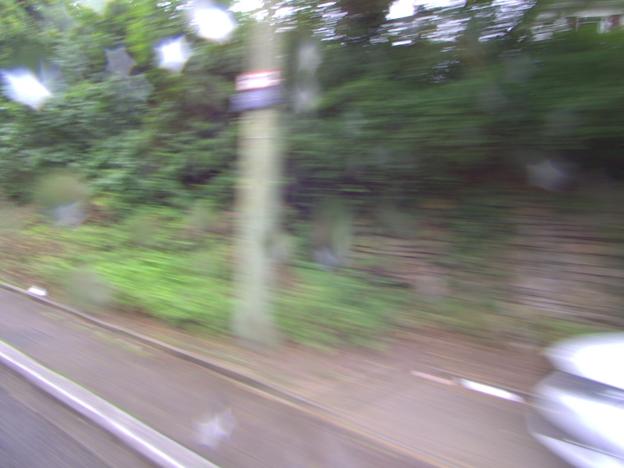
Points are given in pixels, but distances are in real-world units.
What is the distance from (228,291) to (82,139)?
7.50 meters

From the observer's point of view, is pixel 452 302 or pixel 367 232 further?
pixel 367 232

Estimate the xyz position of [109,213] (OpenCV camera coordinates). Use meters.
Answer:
(-4.16, -0.41, 7.70)

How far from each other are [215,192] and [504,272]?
197 inches

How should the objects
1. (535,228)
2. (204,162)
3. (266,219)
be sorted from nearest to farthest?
(266,219)
(535,228)
(204,162)

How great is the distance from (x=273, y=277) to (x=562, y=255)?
3.94 m

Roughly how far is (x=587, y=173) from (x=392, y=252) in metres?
2.91

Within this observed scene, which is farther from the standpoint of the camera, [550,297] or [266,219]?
[550,297]

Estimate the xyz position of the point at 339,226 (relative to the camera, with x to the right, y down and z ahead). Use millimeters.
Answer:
(463, -127, 6747)

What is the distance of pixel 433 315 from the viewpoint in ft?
18.0

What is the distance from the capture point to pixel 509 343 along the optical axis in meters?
4.98

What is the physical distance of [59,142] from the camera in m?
9.53

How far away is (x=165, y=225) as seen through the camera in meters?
7.46

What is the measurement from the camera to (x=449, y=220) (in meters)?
5.93

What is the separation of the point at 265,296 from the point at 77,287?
336 centimetres

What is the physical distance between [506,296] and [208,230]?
16.0 ft

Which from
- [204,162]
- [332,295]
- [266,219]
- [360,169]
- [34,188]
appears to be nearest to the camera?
[266,219]

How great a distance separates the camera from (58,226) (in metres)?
8.06

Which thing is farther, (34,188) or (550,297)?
(34,188)

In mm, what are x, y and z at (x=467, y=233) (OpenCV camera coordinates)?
(2263, -8, 5751)

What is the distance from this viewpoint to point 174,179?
312 inches

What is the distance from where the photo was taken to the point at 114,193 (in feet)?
25.2

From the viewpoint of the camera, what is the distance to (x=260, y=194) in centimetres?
431
